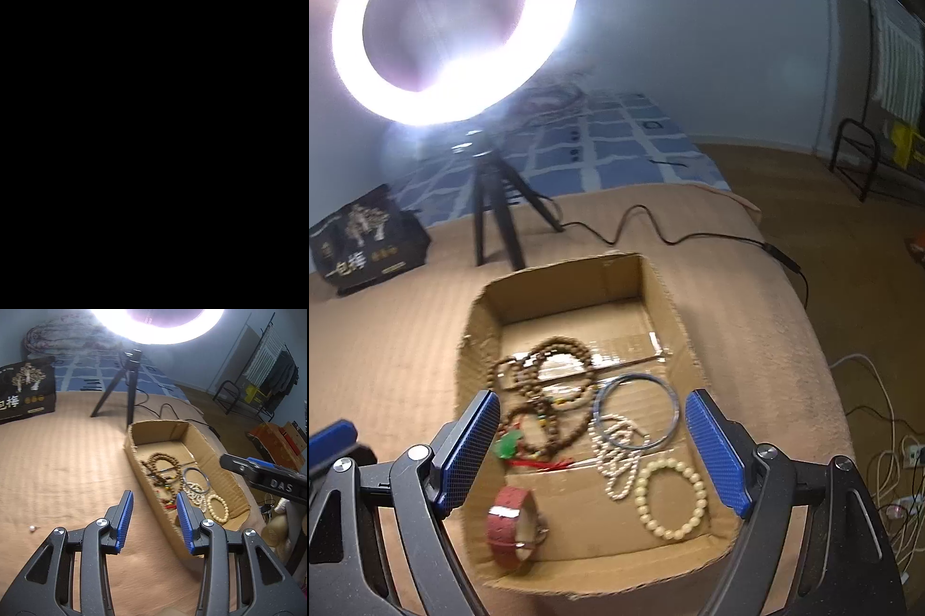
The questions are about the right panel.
Operator: Estimate how far from the lens the green pendant @ (508,444) is. Roughly is fine. Say it as you would aloud.
Robot: Eight inches.
Operator: Measure how far pixel (554,494) and pixel (445,197) are from each other. Roughly is fine. Say it as you would aloud.
Robot: Twenty-six inches.
Operator: Is pixel (468,146) farther from the camera than pixel (481,472), or is it the other way around?
Robot: Pixel (468,146).
Operator: nearer the camera? pixel (445,197) or pixel (783,345)
Robot: Pixel (783,345).
Operator: Guess how far pixel (554,494) is from the lens. Roughly is fine. Say it as you would aloud.
Robot: Eight inches.
